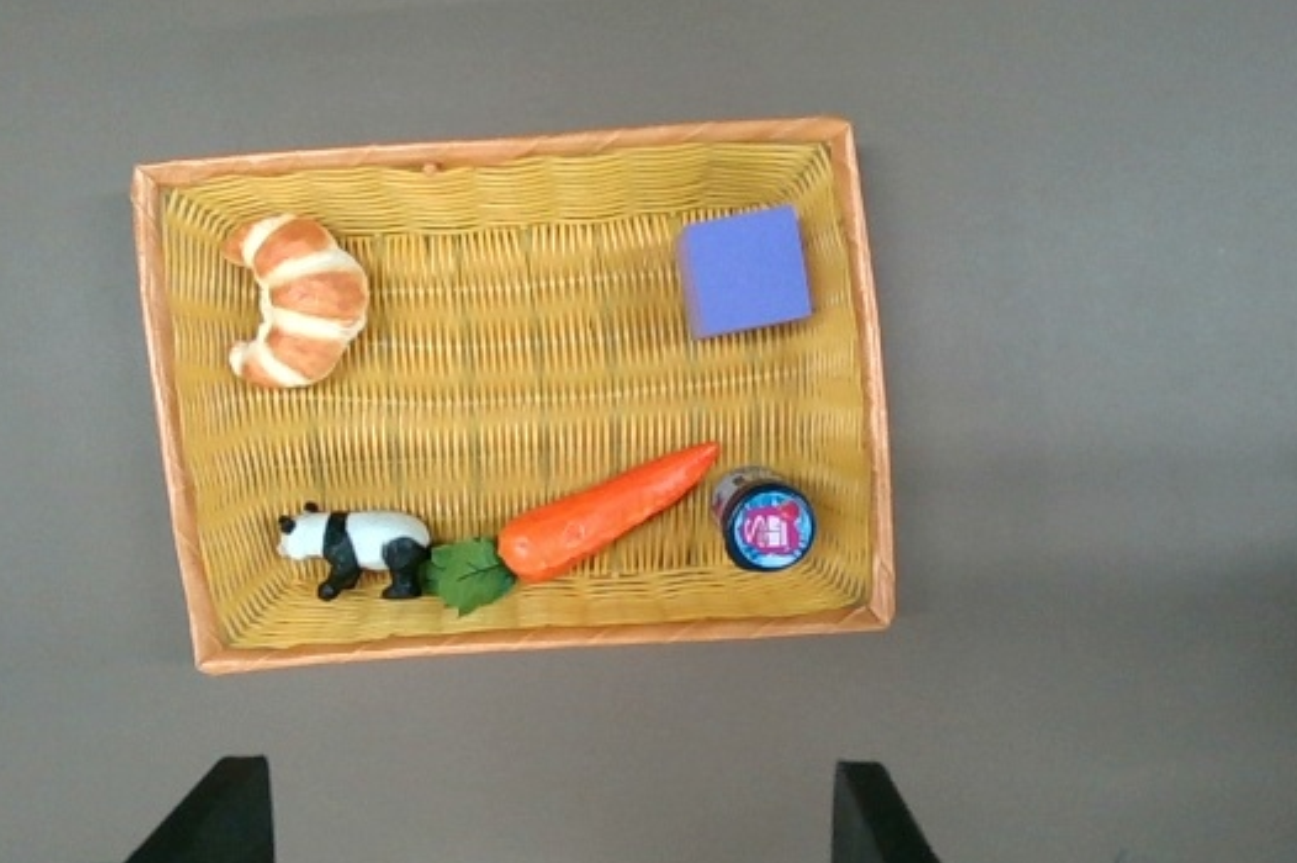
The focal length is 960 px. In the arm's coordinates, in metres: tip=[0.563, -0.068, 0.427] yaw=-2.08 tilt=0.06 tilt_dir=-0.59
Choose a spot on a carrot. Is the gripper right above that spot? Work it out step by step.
Carrot: at (580, 526)
Going straight down, the gripper lands at: (593, 542)
Offset right in the image ≈ -0.007 m
Offset up in the image ≈ 0.011 m
Image right, in the arm's axes = (cos(yaw), sin(yaw)) = (cos(-2.08), sin(-2.08)) = (-0.487, -0.873)
Image up, in the arm's axes = (-sin(yaw), cos(yaw)) = (0.873, -0.487)
Move = offset right × image right + offset up × image up = -0.007 × (-0.487, -0.873) + 0.011 × (0.873, -0.487) = (0.013, 0.001) m
Goal = tip + move = (0.563, -0.068) + (0.013, 0.001) = (0.576, -0.067) m
Length of the move = √(0.013² + 0.001²) = 0.013 m
Lined up (within 0.02 m)? 0.013 < 0.02, so yes
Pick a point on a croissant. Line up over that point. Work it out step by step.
Croissant: at (311, 279)
Going straight down, the gripper lands at: (593, 542)
Offset right in the image ≈ -0.152 m
Offset up in the image ≈ 0.152 m
Image right, in the arm's axes = (cos(yaw), sin(yaw)) = (cos(-2.08), sin(-2.08)) = (-0.487, -0.873)
Image up, in the arm's axes = (-sin(yaw), cos(yaw)) = (0.873, -0.487)
Move = offset right × image right + offset up × image up = -0.152 × (-0.487, -0.873) + 0.152 × (0.873, -0.487) = (0.207, 0.059) m
Goal = tip + move = (0.563, -0.068) + (0.207, 0.059) = (0.770, -0.009) m
Length of the move = √(0.207² + 0.059²) = 0.215 m
Already lined up (within 0.02 m)? 0.215 ≥ 0.02, so no
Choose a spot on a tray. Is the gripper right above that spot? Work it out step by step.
Tray: at (523, 366)
Going straight down, the gripper lands at: (593, 542)
Offset right in the image ≈ -0.041 m
Offset up in the image ≈ 0.106 m
Image right, in the arm's axes = (cos(yaw), sin(yaw)) = (cos(-2.08), sin(-2.08)) = (-0.487, -0.873)
Image up, in the arm's axes = (-sin(yaw), cos(yaw)) = (0.873, -0.487)
Move = offset right × image right + offset up × image up = -0.041 × (-0.487, -0.873) + 0.106 × (0.873, -0.487) = (0.113, -0.016) m
Goal = tip + move = (0.563, -0.068) + (0.113, -0.016) = (0.676, -0.084) m
Length of the move = √(0.113² + (-0.016)²) = 0.114 m
Lined up (within 0.02 m)? 0.114 ≥ 0.02, so no
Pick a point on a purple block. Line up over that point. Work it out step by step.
Purple block: at (743, 267)
Going straight down, the gripper lands at: (593, 542)
Offset right in the image ≈ 0.085 m
Offset up in the image ≈ 0.152 m
Image right, in the arm's axes = (cos(yaw), sin(yaw)) = (cos(-2.08), sin(-2.08)) = (-0.487, -0.873)
Image up, in the arm's axes = (-sin(yaw), cos(yaw)) = (0.873, -0.487)
Move = offset right × image right + offset up × image up = 0.085 × (-0.487, -0.873) + 0.152 × (0.873, -0.487) = (0.091, -0.148) m
Goal = tip + move = (0.563, -0.068) + (0.091, -0.148) = (0.654, -0.216) m
Length of the move = √(0.091² + (-0.148)²) = 0.174 m
Already lined up (within 0.02 m)? 0.174 ≥ 0.02, so no
